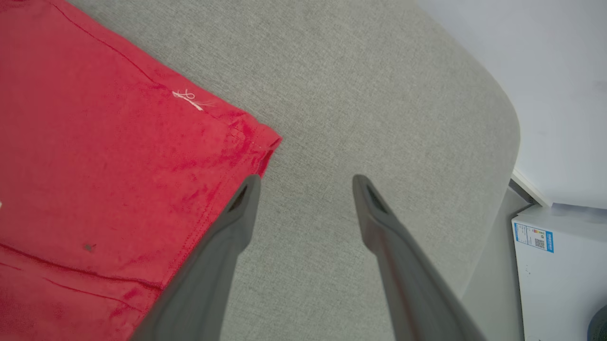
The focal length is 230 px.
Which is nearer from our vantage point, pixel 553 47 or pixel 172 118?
pixel 172 118

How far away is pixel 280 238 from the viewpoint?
20.8 cm

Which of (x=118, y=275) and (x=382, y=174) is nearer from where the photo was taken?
(x=118, y=275)

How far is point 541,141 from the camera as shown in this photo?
0.524 meters

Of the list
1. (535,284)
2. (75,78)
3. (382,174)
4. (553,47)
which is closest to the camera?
(75,78)

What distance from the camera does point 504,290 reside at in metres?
0.815

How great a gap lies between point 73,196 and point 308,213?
181 millimetres

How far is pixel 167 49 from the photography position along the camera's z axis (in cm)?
17.7

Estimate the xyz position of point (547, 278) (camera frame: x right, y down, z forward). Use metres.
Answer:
(0.808, 0.369, 0.725)

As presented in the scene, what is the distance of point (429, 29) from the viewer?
26.6 centimetres

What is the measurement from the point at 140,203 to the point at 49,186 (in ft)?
0.207

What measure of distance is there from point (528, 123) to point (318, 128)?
0.566 metres

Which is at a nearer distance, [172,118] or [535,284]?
[172,118]

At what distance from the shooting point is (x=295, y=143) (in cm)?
20.7

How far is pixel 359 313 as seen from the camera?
0.778 feet

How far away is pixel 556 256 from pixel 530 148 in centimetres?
41.2

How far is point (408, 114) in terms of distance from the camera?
24.5 centimetres

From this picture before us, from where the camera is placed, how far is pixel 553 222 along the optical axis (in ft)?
2.277

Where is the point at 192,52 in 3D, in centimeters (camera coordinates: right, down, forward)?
(-8.7, -9.1, 18.2)

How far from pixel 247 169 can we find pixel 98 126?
0.366ft

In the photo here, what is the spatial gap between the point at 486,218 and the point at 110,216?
0.397 m

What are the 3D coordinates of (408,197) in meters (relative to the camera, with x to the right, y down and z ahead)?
(0.112, 0.032, 0.246)

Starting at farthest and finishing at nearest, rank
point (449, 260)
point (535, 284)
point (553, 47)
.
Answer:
point (535, 284) → point (553, 47) → point (449, 260)
